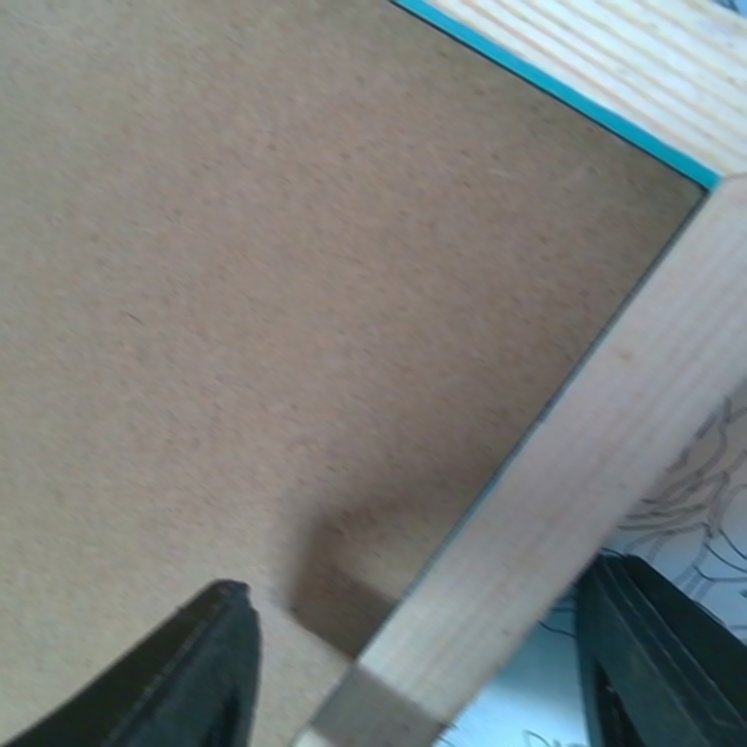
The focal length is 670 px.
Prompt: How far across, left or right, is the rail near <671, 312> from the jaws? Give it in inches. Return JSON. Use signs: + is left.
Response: {"left_in": -1.2}

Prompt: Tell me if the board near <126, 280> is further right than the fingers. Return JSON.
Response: {"result": false}

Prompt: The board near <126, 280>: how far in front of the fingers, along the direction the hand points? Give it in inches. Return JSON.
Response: {"result_in": 1.8}

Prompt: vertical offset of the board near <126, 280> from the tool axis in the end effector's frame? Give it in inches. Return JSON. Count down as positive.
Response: {"down_in": -1.4}

